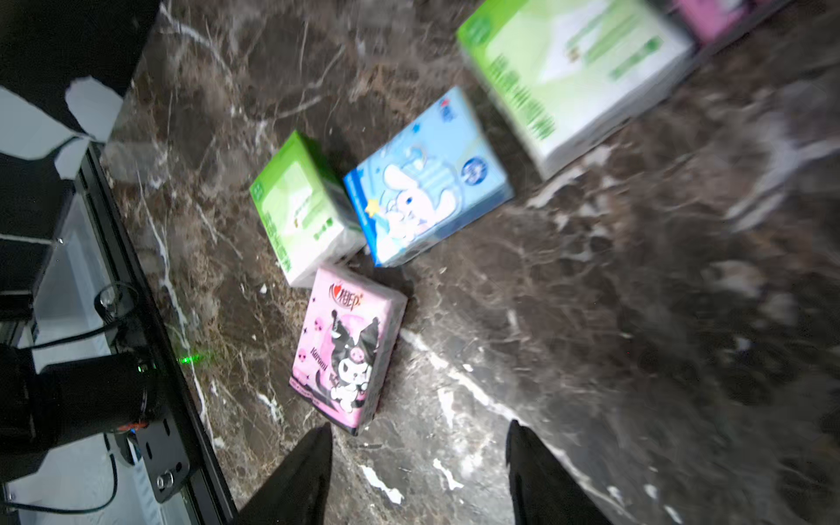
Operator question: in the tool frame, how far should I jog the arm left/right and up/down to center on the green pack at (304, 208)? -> left 6 cm and up 4 cm
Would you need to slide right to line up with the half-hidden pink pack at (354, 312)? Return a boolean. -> false
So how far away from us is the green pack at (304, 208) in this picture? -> 17 cm
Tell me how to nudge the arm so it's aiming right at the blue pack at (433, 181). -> right 1 cm and up 6 cm
